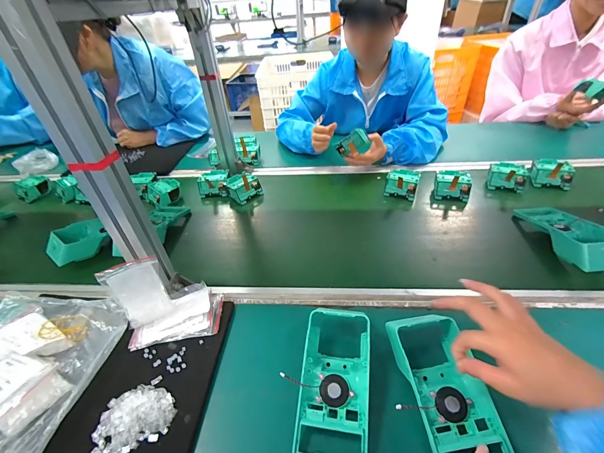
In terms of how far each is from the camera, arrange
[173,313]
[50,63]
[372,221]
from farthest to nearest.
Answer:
[372,221]
[173,313]
[50,63]

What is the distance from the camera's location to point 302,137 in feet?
2.880

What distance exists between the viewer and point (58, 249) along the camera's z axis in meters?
0.596

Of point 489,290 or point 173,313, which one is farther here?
point 173,313

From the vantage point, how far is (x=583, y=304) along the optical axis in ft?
1.485

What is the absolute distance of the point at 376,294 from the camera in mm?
503

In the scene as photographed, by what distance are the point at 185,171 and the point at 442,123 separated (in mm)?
772

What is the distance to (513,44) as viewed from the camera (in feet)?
3.312

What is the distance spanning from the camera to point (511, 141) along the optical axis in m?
1.016

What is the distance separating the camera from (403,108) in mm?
930

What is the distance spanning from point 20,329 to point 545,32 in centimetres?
155.8

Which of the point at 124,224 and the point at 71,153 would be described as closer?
the point at 71,153

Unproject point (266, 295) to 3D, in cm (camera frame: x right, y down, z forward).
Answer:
(-6.1, 11.9, 51.1)

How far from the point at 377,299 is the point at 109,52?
1.051m

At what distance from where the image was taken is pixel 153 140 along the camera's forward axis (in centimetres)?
104.5

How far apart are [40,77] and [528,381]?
53.1 cm

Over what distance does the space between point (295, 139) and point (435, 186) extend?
1.384 feet

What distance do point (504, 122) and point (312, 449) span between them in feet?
3.784

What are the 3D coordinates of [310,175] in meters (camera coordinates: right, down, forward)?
(0.024, -0.145, 0.838)

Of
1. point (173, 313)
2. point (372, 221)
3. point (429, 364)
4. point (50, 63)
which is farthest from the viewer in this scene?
point (372, 221)

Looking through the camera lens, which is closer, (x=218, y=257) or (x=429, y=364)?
(x=429, y=364)

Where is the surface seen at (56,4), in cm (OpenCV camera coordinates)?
(-24.3, -22.0, 29.1)

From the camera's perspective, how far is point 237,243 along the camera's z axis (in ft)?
2.264
